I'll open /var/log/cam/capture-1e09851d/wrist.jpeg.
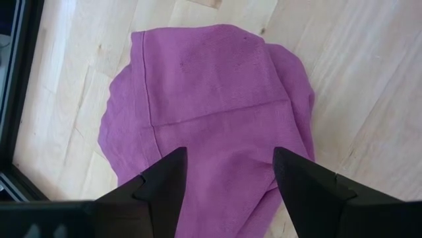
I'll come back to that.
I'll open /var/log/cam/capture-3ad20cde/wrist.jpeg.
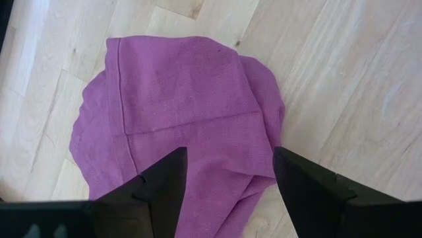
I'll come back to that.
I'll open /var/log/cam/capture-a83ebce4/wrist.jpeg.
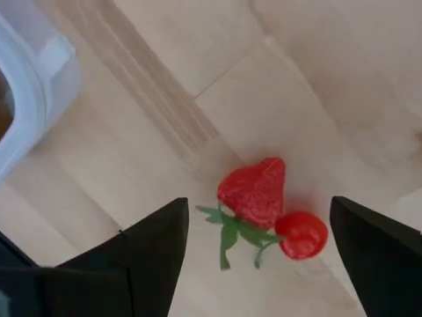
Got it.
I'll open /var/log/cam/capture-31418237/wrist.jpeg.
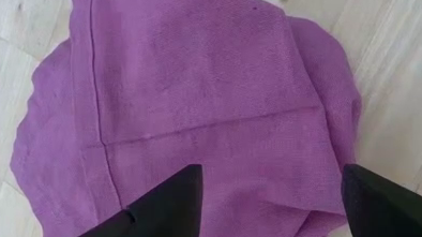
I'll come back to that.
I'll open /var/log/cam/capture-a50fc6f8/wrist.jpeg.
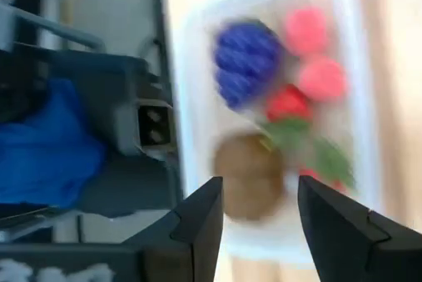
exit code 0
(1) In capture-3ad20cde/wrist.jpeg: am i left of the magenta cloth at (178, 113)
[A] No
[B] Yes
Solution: [A] No
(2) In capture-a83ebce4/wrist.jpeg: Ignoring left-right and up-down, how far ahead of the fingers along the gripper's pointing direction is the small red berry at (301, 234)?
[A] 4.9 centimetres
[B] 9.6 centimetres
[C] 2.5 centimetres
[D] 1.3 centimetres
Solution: [C] 2.5 centimetres
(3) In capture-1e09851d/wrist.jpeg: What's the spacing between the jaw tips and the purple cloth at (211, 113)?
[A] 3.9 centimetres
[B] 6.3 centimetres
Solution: [B] 6.3 centimetres
